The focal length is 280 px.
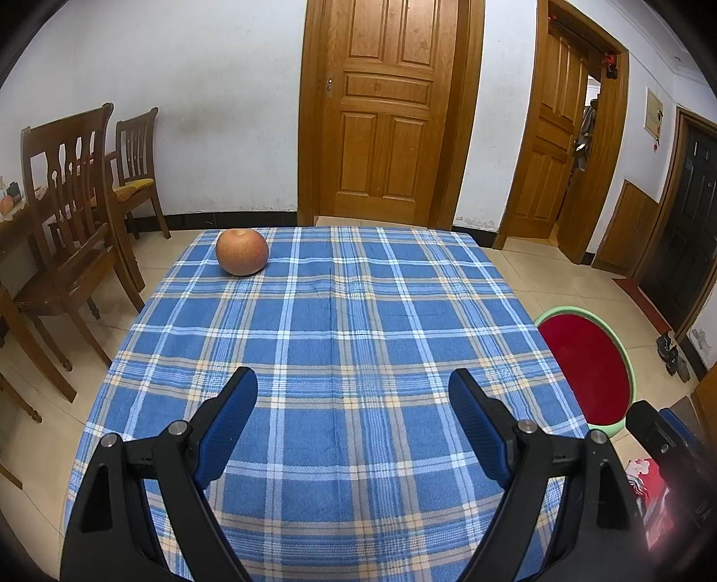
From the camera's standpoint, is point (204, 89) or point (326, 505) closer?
point (326, 505)

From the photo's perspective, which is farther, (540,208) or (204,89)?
(540,208)

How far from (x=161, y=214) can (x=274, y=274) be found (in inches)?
65.94

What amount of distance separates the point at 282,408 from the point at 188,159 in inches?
70.09

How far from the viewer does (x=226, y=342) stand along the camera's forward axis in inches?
10.93

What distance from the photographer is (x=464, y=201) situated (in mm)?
1551

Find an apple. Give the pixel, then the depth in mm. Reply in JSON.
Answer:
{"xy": [242, 251], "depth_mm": 339}

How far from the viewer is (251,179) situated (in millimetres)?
1481

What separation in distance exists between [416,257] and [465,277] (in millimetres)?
87

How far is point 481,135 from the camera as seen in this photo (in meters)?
1.273

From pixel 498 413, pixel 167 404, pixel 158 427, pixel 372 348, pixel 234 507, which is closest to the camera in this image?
pixel 498 413

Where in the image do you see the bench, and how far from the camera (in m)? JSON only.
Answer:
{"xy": [350, 323], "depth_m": 0.315}

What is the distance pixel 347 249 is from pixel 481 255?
24.4 centimetres

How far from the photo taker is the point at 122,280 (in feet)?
2.739

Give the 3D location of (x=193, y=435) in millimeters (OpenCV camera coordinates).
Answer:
(-46, 39, 61)

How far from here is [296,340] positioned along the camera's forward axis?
28.9 cm

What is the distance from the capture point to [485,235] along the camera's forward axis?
169.0 cm

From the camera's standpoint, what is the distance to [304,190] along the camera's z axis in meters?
1.552

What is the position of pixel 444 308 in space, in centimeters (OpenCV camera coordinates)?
(11.6, 1.6, 34.5)
